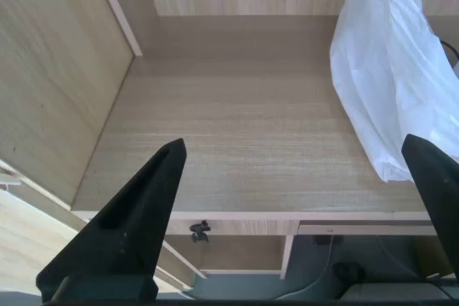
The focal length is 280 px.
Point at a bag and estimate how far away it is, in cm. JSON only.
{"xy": [394, 93], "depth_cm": 35.3}
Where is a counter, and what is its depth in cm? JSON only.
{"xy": [241, 127], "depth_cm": 43.2}
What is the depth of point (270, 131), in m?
0.430
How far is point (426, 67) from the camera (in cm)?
30.8
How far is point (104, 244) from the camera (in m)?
0.073
